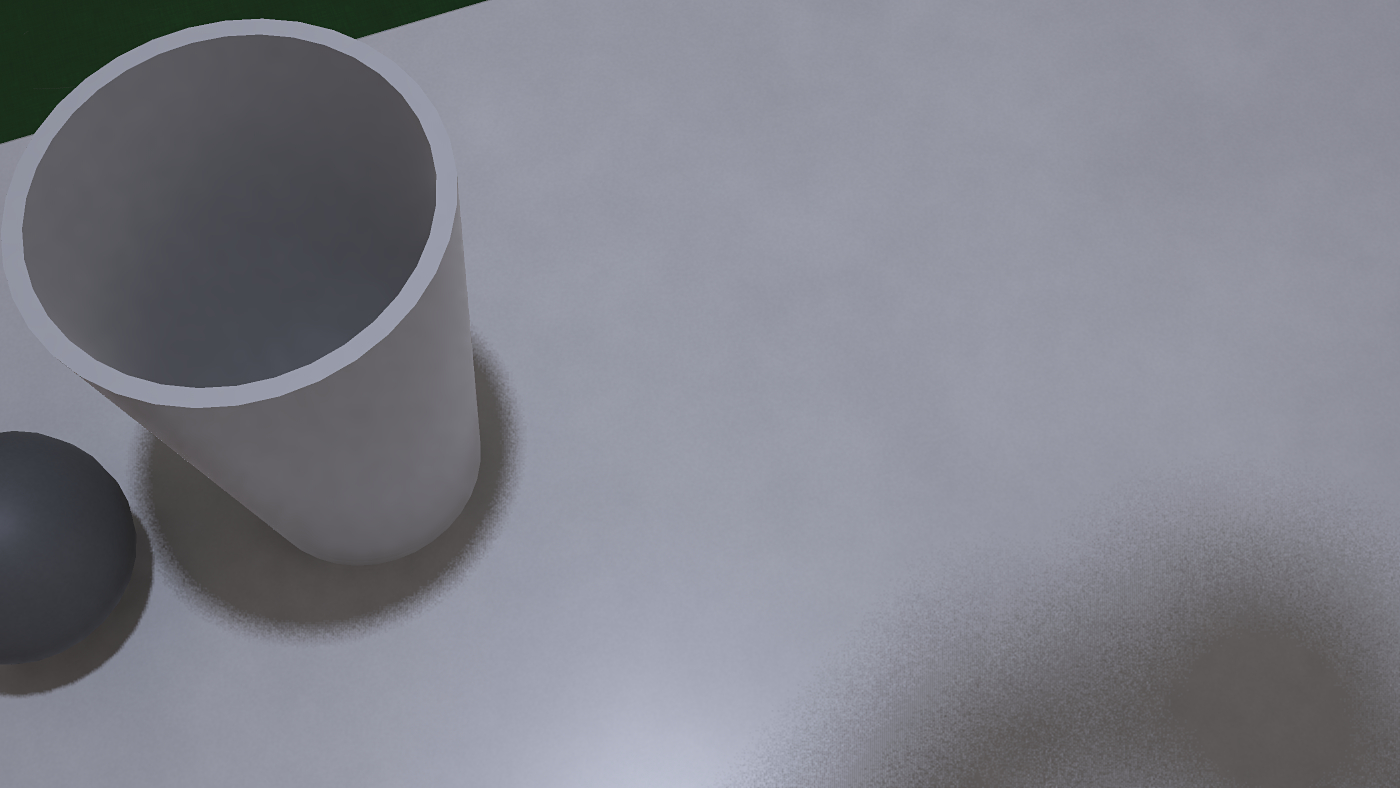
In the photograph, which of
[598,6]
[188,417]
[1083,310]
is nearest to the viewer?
[188,417]

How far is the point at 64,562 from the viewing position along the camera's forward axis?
0.264m

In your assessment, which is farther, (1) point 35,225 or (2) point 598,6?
(2) point 598,6

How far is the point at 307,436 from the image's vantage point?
0.222m

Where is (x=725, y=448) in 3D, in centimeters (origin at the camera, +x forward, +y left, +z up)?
(30.9, -0.5, -1.1)

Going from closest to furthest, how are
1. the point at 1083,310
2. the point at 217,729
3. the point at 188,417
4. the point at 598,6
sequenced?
the point at 188,417, the point at 217,729, the point at 1083,310, the point at 598,6

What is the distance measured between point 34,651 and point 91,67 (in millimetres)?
1308

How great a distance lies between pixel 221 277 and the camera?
0.891 ft

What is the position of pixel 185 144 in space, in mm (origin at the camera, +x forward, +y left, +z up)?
(245, 84, 41)

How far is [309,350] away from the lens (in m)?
0.303

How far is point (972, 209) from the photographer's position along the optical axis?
0.333 meters

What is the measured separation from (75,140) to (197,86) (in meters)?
0.021

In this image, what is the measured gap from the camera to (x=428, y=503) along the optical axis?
0.919 feet

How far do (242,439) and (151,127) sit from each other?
5.6cm

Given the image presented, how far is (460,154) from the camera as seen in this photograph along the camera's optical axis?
1.112 ft

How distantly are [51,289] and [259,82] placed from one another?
46mm

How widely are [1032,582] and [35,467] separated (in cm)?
18.7

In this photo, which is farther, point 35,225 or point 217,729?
point 217,729

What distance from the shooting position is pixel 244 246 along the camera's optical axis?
27.0 cm

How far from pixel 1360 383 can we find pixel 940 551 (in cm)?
9.8

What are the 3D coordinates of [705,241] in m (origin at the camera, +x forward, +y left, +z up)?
(0.330, -0.001, 0.033)

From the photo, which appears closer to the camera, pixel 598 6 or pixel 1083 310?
pixel 1083 310

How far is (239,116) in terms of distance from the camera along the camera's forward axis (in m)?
0.245
